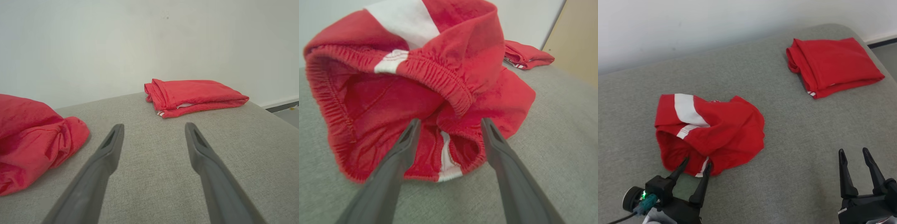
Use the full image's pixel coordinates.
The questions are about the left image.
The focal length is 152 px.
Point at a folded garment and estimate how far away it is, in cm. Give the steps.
Position in the image: (194, 95)
Endpoints: (146, 98), (247, 100)
Apparent size = √((247 - 146)² + (100 - 98)²) = 101 px
Actual size ≈ 23.7 cm
Distance = focal length · actual size / apparent size = 152 · 23.7 / 101 = 35.7 cm
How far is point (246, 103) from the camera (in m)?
0.363
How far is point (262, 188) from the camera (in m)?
0.180
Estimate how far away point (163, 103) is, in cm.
32.2
